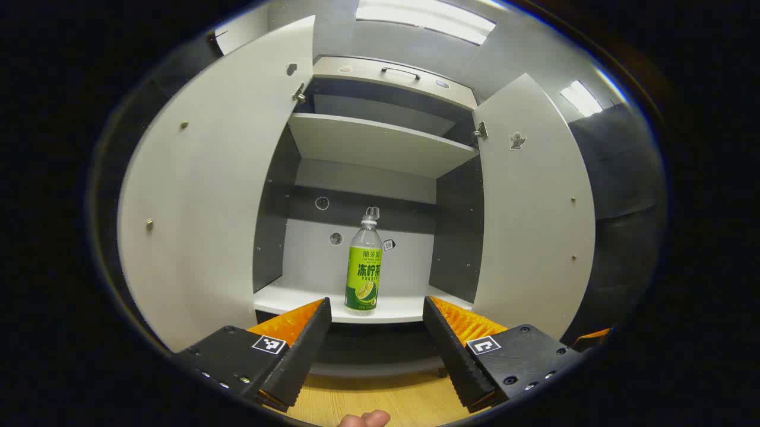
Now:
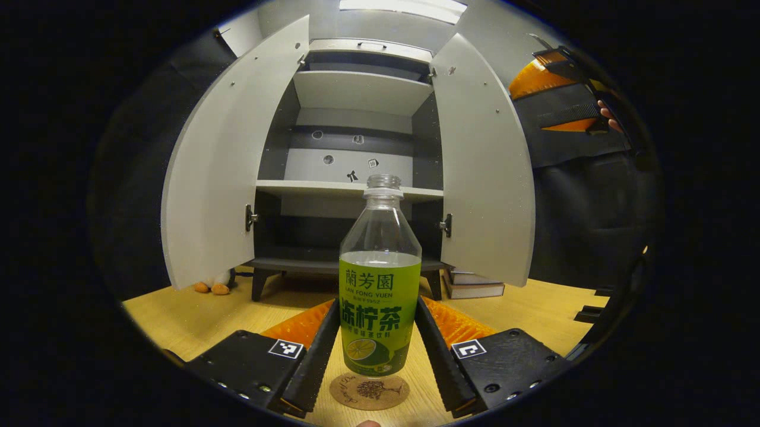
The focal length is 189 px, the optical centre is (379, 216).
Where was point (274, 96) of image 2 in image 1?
[251, 178]
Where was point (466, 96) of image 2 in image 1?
[536, 200]
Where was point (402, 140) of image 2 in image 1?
[424, 214]
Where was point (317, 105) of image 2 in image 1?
[322, 156]
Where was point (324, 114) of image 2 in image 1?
[330, 172]
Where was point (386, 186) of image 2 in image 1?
moved
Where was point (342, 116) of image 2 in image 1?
[353, 177]
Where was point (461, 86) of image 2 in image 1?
[529, 177]
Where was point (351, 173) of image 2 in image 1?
hidden
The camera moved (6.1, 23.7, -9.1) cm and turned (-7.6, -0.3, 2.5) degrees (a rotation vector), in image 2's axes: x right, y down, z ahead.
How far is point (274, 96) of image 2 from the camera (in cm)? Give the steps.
In image 1: (251, 178)
Lens distortion: too large to triangulate
Estimated depth: about 30.8 cm
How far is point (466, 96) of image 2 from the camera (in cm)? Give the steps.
In image 1: (536, 200)
Lens distortion: too large to triangulate
Estimated depth: about 31.6 cm
